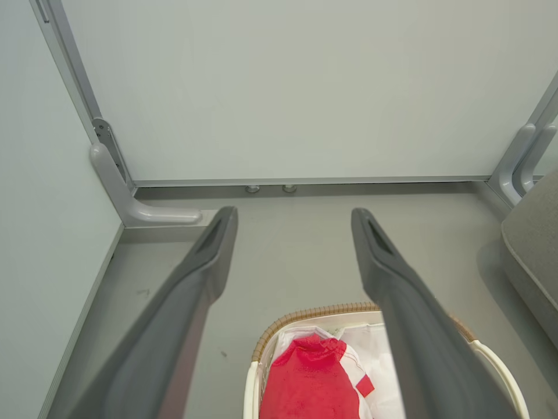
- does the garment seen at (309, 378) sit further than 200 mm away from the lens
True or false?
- true
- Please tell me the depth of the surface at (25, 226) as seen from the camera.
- around 335 mm
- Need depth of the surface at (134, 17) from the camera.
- around 447 mm
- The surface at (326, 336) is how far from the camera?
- around 400 mm
